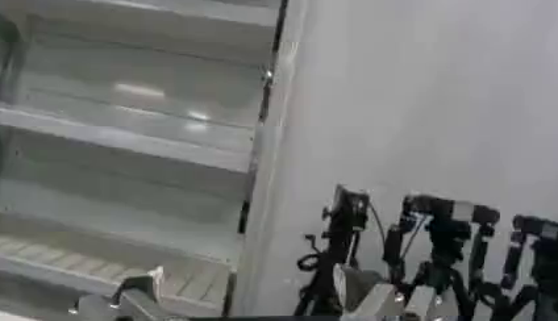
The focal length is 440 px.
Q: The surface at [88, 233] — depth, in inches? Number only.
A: 54.8
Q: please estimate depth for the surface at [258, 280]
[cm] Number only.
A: 146.4
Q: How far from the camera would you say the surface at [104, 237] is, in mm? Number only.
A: 1394
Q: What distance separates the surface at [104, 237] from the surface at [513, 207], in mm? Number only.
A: 1400
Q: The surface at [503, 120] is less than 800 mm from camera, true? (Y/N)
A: N
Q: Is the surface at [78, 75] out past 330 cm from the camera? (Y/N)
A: N
